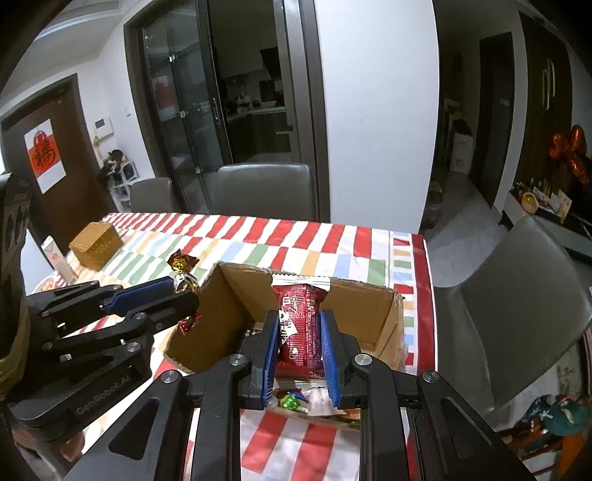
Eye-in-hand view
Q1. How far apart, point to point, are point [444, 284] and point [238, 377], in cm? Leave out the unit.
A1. 153.8

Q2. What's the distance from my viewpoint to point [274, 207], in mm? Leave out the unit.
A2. 716

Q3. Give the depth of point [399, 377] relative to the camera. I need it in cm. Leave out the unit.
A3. 6.8

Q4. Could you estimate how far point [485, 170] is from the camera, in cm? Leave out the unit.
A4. 197.0

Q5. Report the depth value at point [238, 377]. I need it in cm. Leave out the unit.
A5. 6.9

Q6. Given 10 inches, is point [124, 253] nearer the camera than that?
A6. No

